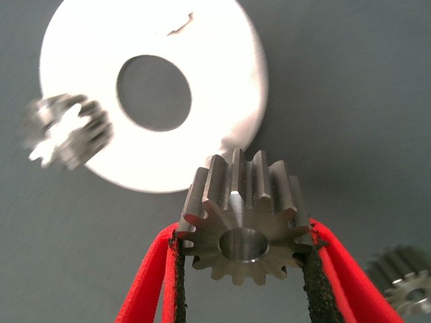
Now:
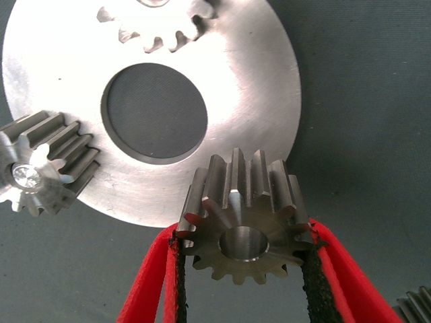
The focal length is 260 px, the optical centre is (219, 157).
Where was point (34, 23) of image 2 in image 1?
[69, 26]
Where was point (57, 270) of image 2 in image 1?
[69, 241]
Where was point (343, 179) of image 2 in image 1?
[307, 148]
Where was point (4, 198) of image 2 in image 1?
[36, 154]
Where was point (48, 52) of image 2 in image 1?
[77, 47]
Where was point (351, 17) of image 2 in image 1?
[297, 18]
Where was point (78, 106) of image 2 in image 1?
[97, 88]
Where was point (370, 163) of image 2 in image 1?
[327, 133]
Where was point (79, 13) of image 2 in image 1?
[102, 18]
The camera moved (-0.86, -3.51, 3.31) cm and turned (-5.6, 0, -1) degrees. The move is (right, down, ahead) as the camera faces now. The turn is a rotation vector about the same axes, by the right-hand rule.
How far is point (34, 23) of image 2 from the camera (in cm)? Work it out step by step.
In image 1: (69, 26)
Lens distortion: small
With the camera's turn undone = (69, 26) rotated by (5.6, 0, 1) degrees = (63, -10)
Shift in y = -10 − 23 = -33 px
Pixels from centre = -10 − 157 = -167 px
Depth = (focal length × move down − pixels from centre × move ahead) ÷ shift = (260 × (-3.51) − (-167) × 3.31) ÷ (-33) = (-912.6 − (-552.77)) ÷ (-33) = -359.83 ÷ (-33) = 10.9 cm
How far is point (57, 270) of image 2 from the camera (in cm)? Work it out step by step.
In image 1: (69, 241)
Lens distortion: small
With the camera's turn undone = (69, 241) rotated by (5.6, 0, 1) degrees = (72, 211)
Shift in y = 211 − 270 = -59 px
Pixels from centre = 211 − 157 = 54 px
Depth = (focal length × move down − pixels from centre × move ahead) ÷ shift = (260 × (-3.51) − 54 × 3.31) ÷ (-59) = (-912.6 − 178.74) ÷ (-59) = -1091.34 ÷ (-59) = 18.5 cm
